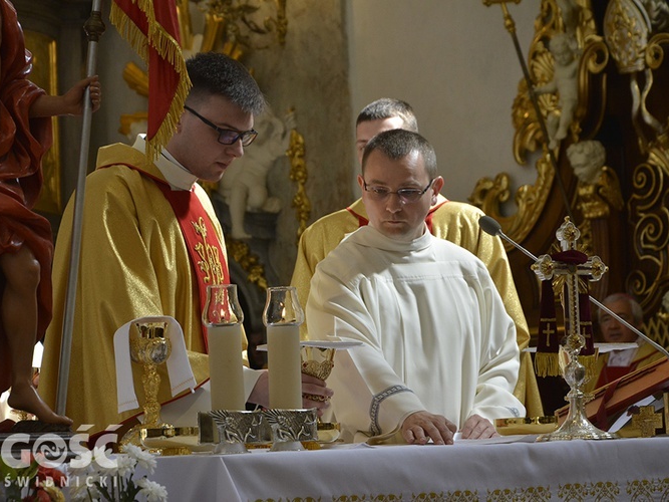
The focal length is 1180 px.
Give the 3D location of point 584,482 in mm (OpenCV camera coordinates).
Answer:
(609, 564, 2863)

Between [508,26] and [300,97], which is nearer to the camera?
[508,26]

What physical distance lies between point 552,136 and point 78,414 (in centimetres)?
500

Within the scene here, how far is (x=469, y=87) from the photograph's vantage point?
8755mm

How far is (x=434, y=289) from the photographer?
3965mm

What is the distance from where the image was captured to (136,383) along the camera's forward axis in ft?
11.5

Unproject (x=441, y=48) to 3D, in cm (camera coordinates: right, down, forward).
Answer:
(82, -154, 895)

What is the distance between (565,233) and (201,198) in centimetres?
150

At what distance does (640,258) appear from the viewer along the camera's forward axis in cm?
744

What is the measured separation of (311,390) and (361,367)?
522 millimetres

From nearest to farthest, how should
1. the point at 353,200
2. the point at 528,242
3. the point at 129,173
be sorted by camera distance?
1. the point at 129,173
2. the point at 528,242
3. the point at 353,200

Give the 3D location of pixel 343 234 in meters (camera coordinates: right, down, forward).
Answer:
(0.04, -0.08, 5.41)

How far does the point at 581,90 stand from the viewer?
304 inches

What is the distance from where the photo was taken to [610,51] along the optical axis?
7.58 meters

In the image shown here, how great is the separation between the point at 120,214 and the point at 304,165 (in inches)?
242

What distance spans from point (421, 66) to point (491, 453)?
6635 millimetres

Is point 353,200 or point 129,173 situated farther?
point 353,200

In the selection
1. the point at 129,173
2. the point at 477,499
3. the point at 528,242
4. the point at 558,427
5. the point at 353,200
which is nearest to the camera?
the point at 477,499

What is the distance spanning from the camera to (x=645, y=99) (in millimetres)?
7405

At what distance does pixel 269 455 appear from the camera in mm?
2529

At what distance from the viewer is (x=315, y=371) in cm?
310

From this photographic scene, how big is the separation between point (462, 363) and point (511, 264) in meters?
4.50
